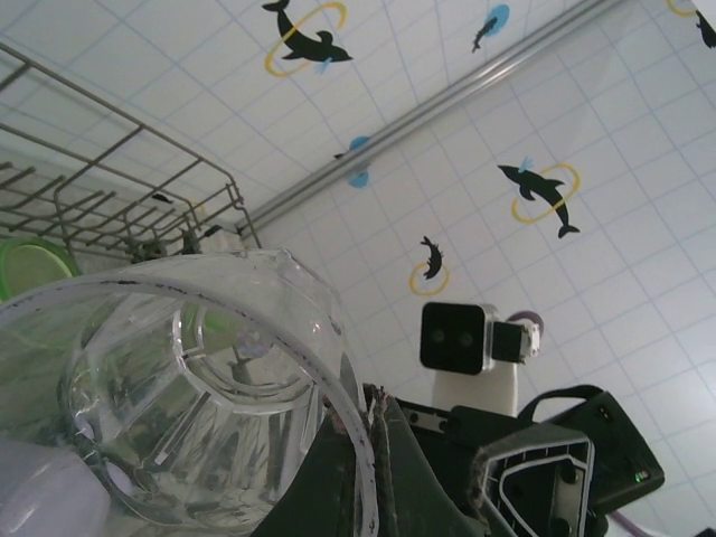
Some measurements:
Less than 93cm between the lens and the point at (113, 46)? Yep.
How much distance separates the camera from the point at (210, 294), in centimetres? 7.4cm.
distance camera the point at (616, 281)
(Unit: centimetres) 77.7cm.
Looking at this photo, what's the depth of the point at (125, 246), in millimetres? 521mm.
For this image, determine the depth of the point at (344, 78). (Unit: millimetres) 680mm.
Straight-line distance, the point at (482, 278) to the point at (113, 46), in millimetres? 675mm.
